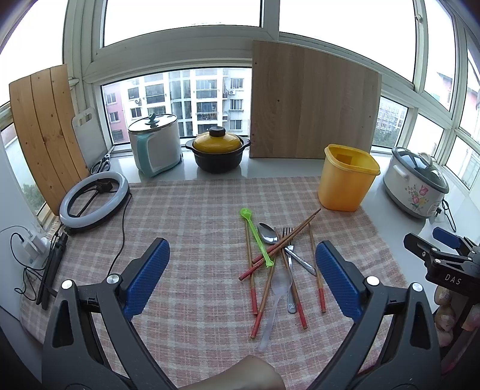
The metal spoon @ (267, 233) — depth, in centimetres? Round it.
37

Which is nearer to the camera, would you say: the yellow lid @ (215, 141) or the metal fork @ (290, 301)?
metal fork

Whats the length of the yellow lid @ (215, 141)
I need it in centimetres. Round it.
14

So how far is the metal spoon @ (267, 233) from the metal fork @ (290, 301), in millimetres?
147

